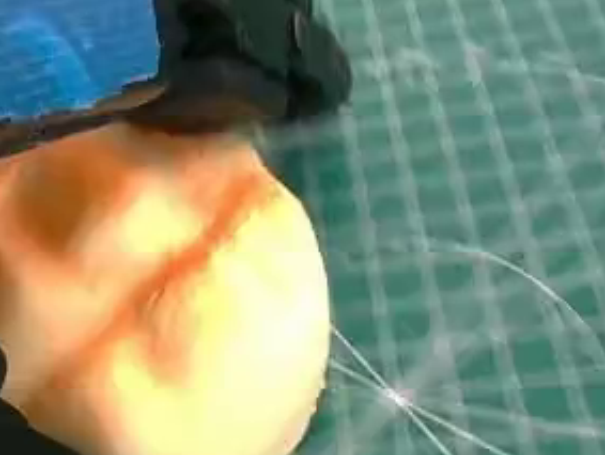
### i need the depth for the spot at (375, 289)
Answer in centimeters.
about 16.3 cm

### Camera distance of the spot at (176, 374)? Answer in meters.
about 0.119 m

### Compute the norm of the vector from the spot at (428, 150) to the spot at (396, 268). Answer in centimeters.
about 3.1 cm

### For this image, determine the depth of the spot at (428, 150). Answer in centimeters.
about 18.5 cm

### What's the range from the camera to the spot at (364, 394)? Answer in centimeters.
about 14.9 cm

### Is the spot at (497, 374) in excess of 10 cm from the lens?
yes

